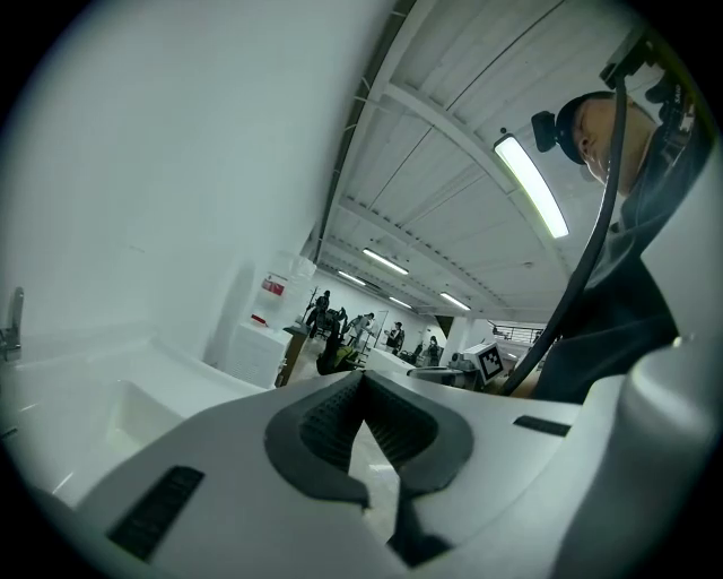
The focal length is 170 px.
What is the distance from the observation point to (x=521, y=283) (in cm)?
284.4

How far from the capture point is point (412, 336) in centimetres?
526.1

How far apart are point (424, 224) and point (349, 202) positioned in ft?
4.322

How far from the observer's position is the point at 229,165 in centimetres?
42.4

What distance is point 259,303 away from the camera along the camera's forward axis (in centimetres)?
87.7

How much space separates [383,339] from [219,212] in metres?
4.702

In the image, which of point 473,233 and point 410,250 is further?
point 410,250

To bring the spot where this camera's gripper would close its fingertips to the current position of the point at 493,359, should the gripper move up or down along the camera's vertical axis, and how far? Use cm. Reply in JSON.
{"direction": "down", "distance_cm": 8.5}

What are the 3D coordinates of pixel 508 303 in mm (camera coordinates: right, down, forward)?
(4082, 401, 3933)

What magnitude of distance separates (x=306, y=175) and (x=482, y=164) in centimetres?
157.2

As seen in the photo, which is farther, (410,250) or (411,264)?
(411,264)

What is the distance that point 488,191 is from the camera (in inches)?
61.69

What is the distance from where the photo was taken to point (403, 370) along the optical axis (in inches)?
131.15

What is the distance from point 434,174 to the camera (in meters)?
1.709

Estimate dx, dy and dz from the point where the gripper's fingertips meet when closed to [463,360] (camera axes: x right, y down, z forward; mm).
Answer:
(204, 96, 205)

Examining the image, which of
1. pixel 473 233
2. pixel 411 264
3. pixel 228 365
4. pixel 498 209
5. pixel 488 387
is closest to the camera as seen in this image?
pixel 488 387

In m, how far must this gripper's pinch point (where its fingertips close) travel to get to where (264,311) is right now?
0.950

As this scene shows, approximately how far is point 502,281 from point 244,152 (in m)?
4.402

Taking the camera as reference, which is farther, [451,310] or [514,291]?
[451,310]

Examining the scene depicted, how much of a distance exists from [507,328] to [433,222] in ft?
14.874

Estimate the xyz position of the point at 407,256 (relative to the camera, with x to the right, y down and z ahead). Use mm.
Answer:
(1048, -791, 3950)

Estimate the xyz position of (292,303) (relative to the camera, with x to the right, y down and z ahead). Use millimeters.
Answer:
(-410, 83, 941)

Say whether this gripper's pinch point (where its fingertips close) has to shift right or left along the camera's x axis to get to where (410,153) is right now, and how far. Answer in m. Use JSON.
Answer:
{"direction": "right", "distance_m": 0.520}

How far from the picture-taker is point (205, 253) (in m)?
0.522

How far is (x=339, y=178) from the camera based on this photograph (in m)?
2.060

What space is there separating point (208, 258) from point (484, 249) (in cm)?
341.0

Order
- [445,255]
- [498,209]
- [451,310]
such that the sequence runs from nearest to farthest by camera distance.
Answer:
1. [498,209]
2. [445,255]
3. [451,310]
